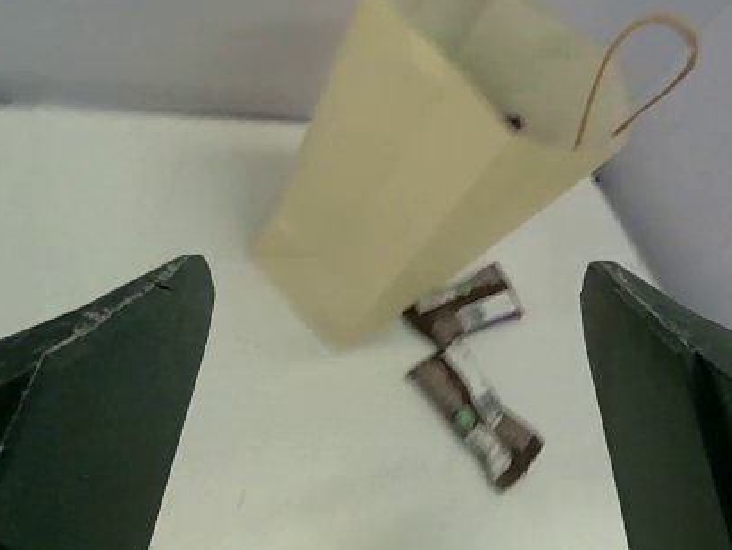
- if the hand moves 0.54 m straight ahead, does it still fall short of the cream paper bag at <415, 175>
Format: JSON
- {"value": false}
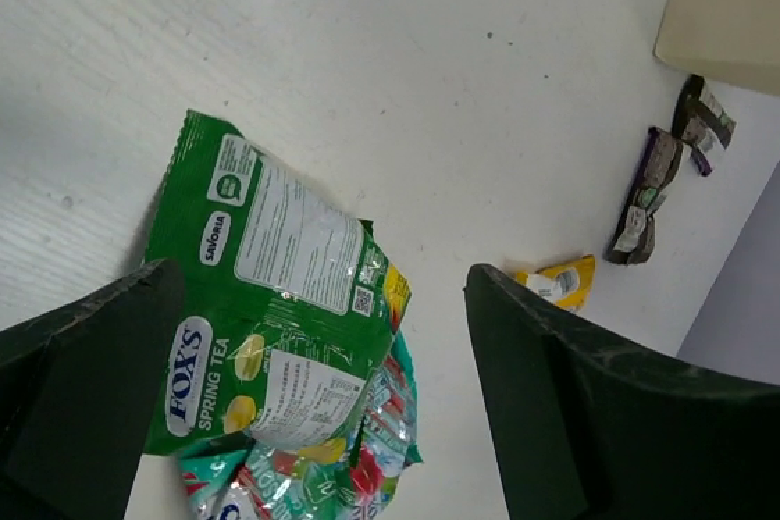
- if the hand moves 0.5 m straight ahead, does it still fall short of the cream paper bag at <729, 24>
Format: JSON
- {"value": false}
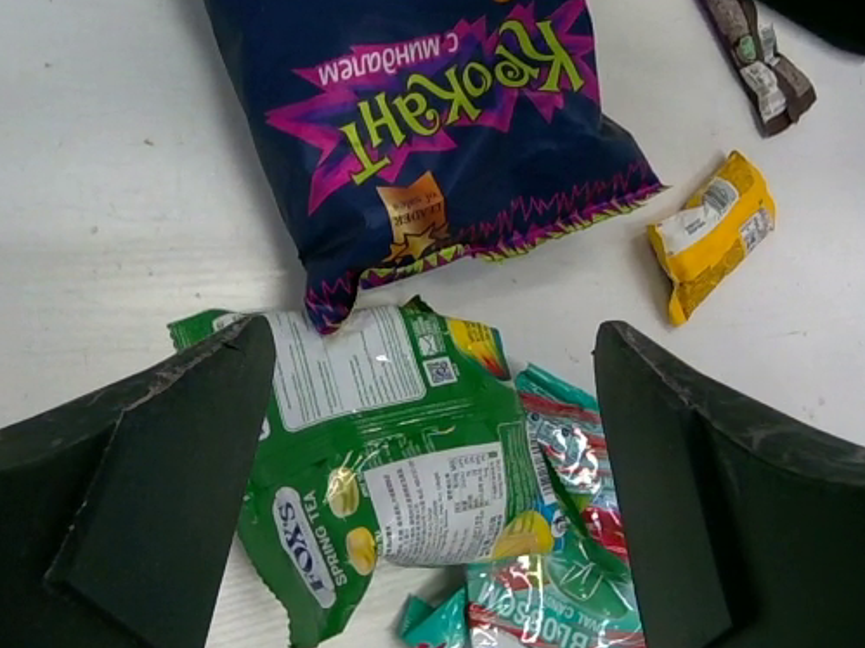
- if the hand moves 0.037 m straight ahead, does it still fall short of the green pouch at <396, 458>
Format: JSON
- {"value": false}
